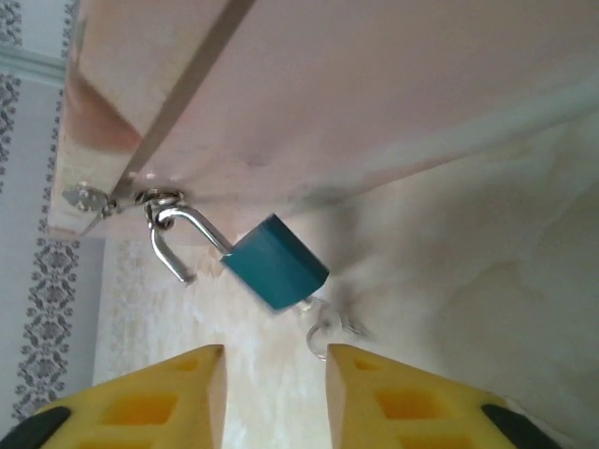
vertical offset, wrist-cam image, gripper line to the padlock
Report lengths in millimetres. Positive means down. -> -11
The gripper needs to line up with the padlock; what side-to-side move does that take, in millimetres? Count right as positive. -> -1
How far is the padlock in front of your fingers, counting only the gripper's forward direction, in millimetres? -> 27
